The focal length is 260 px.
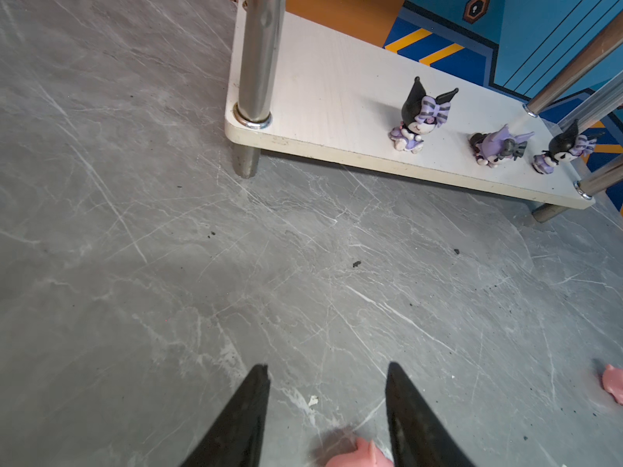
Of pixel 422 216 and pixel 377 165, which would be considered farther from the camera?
pixel 422 216

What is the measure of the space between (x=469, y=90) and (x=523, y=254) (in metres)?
0.240

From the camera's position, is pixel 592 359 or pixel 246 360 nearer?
pixel 246 360

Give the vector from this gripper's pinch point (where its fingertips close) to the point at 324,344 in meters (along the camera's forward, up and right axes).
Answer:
(0.122, -0.036, 0.007)

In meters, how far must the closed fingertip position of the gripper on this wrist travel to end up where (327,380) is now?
0.125

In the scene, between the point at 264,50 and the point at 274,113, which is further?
the point at 274,113

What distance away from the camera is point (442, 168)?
10.54 inches

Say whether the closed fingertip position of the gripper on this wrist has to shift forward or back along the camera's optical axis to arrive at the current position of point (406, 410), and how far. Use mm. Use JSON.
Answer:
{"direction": "back", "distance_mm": 24}

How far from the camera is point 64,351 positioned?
0.170 metres

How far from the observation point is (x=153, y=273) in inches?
8.01

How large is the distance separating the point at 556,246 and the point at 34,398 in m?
0.586

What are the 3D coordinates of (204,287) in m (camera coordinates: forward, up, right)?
(0.210, -0.039, -0.083)

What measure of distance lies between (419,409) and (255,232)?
19.7 cm

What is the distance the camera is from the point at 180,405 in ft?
0.572

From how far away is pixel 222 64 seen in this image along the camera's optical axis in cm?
33.2

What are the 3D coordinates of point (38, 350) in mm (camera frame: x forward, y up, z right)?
(167, -65, -162)

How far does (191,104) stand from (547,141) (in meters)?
0.518

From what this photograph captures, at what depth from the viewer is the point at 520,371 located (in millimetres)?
262

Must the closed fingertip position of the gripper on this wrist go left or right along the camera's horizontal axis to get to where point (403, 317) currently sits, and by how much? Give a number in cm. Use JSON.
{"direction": "right", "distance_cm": 8.4}

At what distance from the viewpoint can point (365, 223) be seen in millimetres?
288

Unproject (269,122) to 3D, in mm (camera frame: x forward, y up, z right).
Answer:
(218, 86, -34)

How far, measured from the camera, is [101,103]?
0.255 meters

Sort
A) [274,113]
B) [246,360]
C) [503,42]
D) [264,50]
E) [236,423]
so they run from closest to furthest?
[236,423], [264,50], [246,360], [274,113], [503,42]

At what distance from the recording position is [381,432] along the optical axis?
20.0 cm

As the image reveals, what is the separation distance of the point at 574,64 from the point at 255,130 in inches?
19.29

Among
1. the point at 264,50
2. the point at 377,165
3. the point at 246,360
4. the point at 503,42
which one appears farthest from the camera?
the point at 503,42

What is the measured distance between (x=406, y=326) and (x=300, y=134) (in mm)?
193
